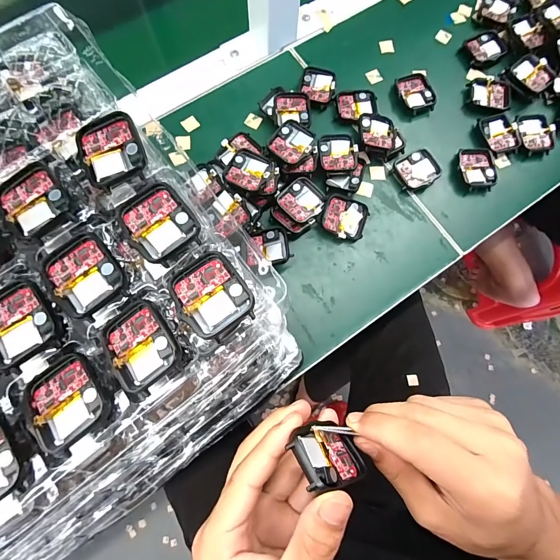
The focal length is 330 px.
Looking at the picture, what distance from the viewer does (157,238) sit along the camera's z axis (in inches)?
7.60

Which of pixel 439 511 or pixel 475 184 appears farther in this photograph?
pixel 475 184

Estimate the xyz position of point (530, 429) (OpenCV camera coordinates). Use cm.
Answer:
(78.7, 47.1, 102.9)

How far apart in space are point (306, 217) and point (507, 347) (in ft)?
3.532

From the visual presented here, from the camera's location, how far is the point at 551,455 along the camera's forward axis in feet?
3.325

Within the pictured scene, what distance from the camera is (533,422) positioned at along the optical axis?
103.4 centimetres

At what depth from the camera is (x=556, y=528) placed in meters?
0.209

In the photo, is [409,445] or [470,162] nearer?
[409,445]

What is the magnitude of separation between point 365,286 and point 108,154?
235 mm

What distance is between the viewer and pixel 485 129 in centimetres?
35.0

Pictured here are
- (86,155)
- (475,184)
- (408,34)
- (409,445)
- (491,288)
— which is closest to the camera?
(409,445)

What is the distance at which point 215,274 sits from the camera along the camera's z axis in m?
0.187

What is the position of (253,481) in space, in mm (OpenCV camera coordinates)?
(-15, 111, 182)

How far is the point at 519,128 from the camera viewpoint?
35.4 centimetres

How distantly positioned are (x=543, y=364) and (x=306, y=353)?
1.142 m

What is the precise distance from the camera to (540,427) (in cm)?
103.1

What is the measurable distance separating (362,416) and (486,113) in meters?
0.352

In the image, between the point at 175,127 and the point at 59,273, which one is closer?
the point at 59,273

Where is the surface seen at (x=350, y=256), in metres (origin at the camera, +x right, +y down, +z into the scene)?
(0.069, -0.023, 0.322)

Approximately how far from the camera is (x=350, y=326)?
1.006ft

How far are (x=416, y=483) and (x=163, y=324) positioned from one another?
0.571 feet

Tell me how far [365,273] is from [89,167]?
0.241 metres

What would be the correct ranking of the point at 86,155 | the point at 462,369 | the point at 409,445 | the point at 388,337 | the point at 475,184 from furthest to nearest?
the point at 462,369 → the point at 388,337 → the point at 475,184 → the point at 86,155 → the point at 409,445
